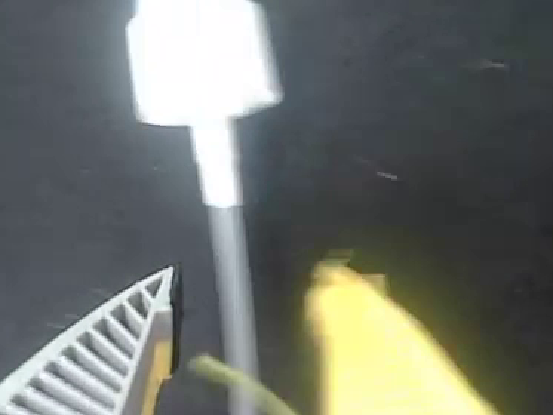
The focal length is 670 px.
For this photo, is the spot at (x=507, y=285) or the spot at (x=98, y=304) closer to the camera?
1. the spot at (x=507, y=285)
2. the spot at (x=98, y=304)
1

Find the distance between the spot at (x=249, y=372) and the camera.
1. 257 mm
2. 70 mm
3. 134 mm
3

What's the depth to the spot at (x=318, y=107)?
1. 470 mm
2. 302 mm
3. 194 mm
4. 125 mm
4

How far off is the spot at (x=320, y=277) from whoever took this picture?
1. 87 mm
2. 129 mm
3. 190 mm
2

The spot at (x=320, y=277) and the spot at (x=249, y=372): distance?
1. 13 mm
2. 24 mm
2

From the camera, how far is the spot at (x=331, y=34)?
1. 230 mm
2. 123 mm
2

Depth to the spot at (x=381, y=263), please.
1. 257 mm
2. 126 mm
2

